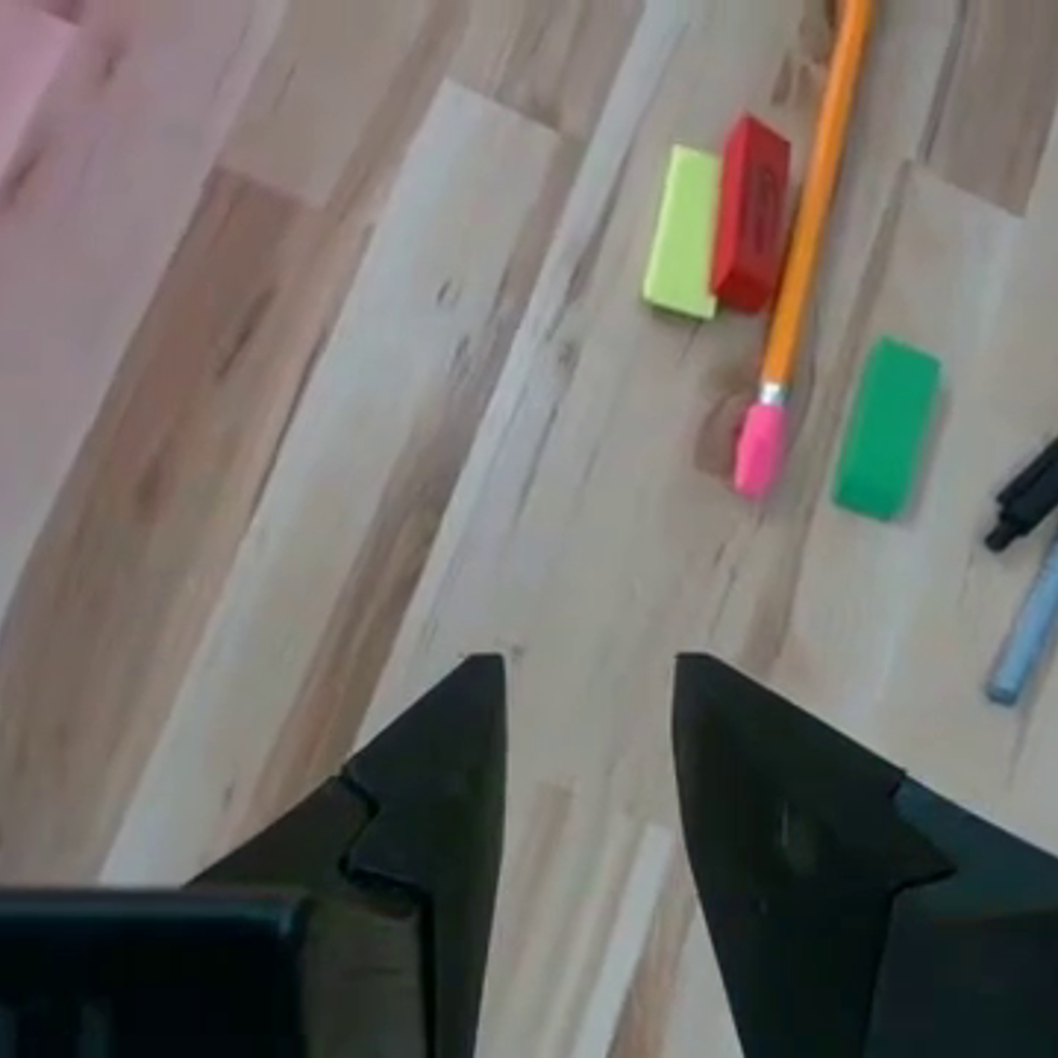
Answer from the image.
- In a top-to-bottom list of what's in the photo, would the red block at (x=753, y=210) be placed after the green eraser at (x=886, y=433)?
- No
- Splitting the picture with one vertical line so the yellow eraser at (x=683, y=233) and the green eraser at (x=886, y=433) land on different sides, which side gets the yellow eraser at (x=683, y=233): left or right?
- Left
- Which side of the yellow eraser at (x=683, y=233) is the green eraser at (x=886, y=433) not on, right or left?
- Left
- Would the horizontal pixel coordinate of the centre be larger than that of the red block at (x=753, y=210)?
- No
